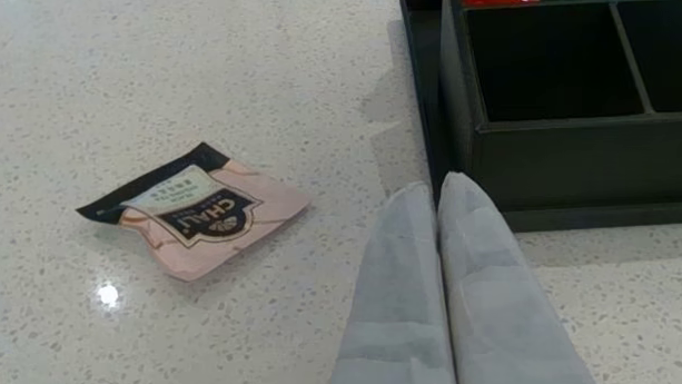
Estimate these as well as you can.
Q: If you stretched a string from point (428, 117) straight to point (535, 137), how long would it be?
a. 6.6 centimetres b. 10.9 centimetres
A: b
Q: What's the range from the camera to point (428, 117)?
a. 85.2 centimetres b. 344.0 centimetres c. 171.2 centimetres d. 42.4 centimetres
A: d
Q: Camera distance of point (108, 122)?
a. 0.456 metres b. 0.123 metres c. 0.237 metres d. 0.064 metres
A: a
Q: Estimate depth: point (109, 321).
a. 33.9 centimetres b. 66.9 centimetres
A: a
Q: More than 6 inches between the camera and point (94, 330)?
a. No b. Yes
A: b
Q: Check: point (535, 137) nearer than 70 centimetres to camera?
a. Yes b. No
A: a
